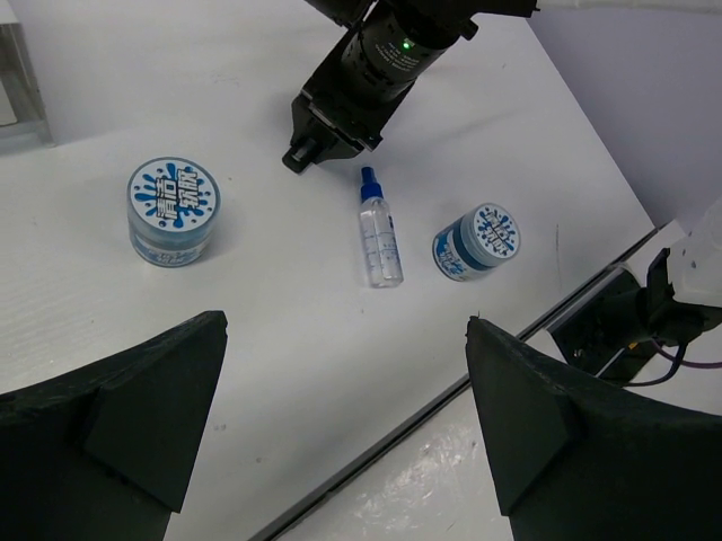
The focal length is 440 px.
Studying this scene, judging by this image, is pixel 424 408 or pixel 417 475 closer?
pixel 417 475

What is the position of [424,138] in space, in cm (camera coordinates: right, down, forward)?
(7.8, -16.7, 54.2)

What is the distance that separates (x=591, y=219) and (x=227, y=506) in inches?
23.20

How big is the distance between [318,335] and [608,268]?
1.456ft

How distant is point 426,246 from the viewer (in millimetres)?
491

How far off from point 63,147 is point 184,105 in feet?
0.365

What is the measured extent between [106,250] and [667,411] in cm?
38.0

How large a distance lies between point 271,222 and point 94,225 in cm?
14.6

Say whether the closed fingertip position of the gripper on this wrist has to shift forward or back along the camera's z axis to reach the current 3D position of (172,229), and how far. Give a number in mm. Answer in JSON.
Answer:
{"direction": "forward", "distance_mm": 160}

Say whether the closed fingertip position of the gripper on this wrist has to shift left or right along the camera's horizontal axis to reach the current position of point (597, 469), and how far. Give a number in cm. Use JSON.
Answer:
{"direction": "right", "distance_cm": 4.1}

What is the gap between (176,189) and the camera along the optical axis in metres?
0.320

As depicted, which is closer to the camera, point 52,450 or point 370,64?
point 52,450

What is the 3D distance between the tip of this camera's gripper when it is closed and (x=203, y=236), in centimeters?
22.0

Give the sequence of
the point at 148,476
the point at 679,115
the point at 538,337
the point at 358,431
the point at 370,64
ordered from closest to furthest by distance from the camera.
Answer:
the point at 148,476, the point at 370,64, the point at 358,431, the point at 538,337, the point at 679,115

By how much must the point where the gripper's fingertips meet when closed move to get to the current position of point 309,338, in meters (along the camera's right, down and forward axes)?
(-0.040, 0.041, 0.252)

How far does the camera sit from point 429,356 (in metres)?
0.450

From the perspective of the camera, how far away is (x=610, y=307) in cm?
54.4

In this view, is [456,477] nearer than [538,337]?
Yes

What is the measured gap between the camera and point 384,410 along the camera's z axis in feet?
1.349

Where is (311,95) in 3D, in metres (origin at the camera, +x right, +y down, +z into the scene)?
(-0.040, -0.148, 0.365)

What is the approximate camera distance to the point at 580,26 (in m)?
0.716

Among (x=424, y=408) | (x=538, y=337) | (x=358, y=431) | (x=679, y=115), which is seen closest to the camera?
(x=358, y=431)

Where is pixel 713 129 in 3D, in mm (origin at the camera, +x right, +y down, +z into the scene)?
(515, -213, 641)

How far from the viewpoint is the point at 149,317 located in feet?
1.149

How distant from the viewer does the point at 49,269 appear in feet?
1.083

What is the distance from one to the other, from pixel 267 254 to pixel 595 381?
348mm

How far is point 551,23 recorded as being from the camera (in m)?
0.747
